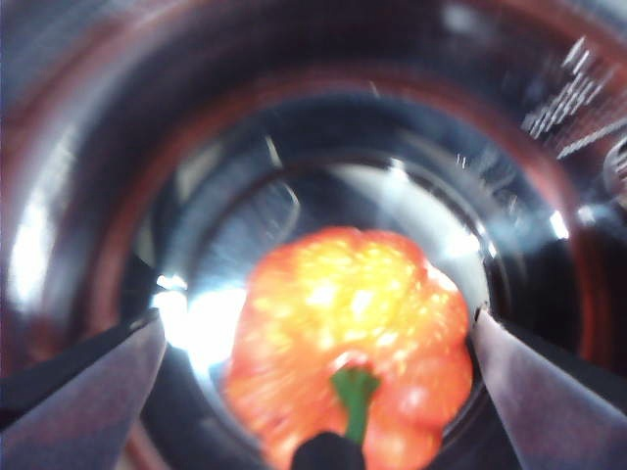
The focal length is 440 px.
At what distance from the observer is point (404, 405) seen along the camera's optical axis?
0.11 m

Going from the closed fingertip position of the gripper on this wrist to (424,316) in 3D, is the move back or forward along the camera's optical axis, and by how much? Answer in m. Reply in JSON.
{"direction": "back", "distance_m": 0.018}

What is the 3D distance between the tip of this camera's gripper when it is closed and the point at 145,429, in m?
0.08

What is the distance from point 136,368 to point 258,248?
100 millimetres

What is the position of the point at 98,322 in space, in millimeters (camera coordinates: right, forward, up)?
(-82, 163, -33)

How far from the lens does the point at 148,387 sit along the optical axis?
0.11m

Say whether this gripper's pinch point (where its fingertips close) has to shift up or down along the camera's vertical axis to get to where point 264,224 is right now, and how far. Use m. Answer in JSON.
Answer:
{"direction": "up", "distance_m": 0.030}

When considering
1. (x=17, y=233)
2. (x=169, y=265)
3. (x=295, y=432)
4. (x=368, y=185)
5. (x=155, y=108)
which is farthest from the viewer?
(x=368, y=185)

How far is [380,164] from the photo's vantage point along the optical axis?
206 millimetres

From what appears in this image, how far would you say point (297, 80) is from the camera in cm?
17.7

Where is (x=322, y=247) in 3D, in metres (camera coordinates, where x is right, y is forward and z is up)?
(0.000, 0.128, -0.004)

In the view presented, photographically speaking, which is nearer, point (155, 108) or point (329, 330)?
point (329, 330)

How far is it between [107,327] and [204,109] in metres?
0.09

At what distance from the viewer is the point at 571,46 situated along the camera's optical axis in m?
0.13

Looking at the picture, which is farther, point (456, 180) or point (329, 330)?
point (456, 180)

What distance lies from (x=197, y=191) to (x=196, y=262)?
3.1cm

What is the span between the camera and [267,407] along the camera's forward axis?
0.12 meters

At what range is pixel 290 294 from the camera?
0.396ft

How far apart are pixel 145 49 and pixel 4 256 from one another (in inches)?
3.00

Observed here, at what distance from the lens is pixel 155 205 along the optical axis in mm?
179

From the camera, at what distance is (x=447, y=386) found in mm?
113

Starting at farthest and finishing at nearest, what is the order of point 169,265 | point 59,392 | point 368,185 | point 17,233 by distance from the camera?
point 368,185 → point 169,265 → point 17,233 → point 59,392

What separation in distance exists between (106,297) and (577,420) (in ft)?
0.51

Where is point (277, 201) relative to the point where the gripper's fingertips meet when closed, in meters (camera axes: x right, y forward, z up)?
(-0.020, 0.072, 0.041)

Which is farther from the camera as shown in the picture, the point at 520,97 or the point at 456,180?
the point at 456,180

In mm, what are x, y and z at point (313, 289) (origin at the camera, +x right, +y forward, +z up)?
(-2, 119, -15)
